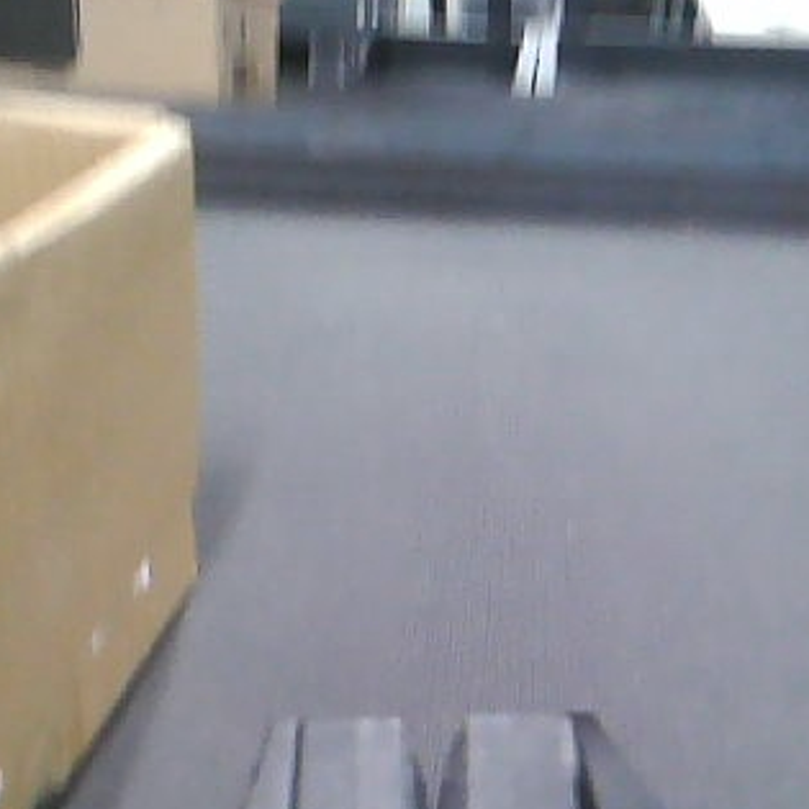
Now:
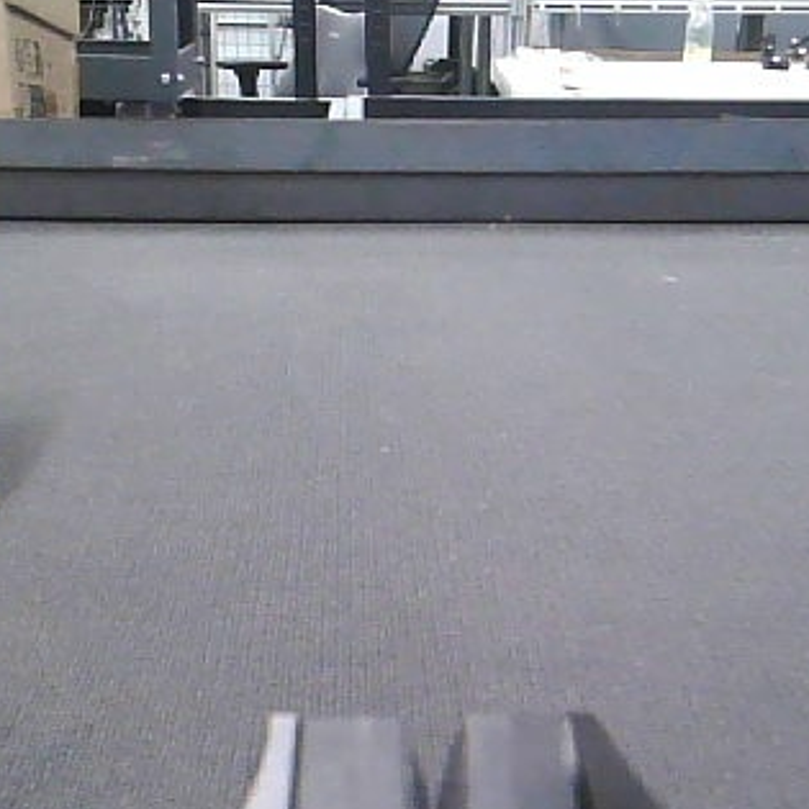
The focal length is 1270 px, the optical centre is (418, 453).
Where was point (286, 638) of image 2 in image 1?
hidden
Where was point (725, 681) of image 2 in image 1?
out of view
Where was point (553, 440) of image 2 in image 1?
[743, 529]
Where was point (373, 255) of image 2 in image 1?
[564, 266]
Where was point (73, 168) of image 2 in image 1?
[271, 154]
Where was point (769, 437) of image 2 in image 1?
out of view
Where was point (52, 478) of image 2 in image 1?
[249, 541]
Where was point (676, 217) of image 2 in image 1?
out of view
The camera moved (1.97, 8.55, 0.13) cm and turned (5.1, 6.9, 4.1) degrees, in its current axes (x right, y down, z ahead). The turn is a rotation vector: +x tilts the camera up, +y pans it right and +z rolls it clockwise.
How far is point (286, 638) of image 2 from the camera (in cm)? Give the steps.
Match in image 1: hidden, so can't triangulate
Depth by eye ≈ 42.8 cm
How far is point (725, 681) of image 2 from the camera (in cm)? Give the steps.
Match in image 1: out of view, so can't triangulate
Depth by eye ≈ 40.8 cm
